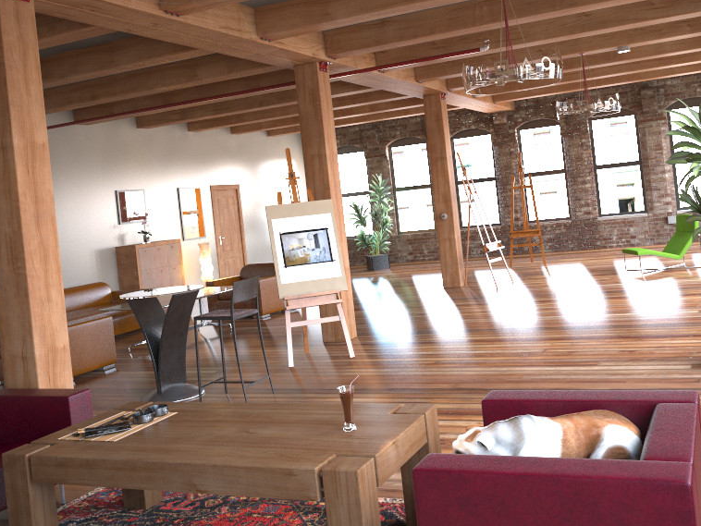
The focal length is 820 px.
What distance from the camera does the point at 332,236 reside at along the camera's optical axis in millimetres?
8282

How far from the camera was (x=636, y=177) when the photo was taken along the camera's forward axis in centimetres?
1649

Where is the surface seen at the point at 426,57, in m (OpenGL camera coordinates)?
(0.86, 2.32, -9.15)

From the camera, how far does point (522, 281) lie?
42.5 ft

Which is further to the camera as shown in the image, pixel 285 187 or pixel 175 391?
pixel 285 187

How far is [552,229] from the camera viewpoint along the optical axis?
17135mm

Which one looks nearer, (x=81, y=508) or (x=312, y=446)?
(x=312, y=446)

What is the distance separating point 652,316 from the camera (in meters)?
8.65

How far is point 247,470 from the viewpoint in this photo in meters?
3.17

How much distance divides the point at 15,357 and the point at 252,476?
2.54 metres

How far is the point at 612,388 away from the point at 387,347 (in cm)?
294

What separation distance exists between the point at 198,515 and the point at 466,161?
14.5 metres

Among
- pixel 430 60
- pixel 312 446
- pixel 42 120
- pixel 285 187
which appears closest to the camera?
pixel 312 446

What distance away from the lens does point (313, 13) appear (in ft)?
23.5

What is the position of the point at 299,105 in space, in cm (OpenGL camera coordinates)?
(-57, 174, -896)

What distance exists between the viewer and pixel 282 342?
9448 millimetres

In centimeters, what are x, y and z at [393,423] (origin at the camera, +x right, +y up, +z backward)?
(18, -68, -354)

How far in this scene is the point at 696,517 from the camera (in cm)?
250

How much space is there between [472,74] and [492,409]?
11.9 ft

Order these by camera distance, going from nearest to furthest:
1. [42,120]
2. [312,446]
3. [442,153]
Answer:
[312,446], [42,120], [442,153]

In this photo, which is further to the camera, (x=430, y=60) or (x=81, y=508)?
(x=430, y=60)

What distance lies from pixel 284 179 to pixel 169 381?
11.3 metres

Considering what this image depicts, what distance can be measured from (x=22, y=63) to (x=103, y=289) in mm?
7448
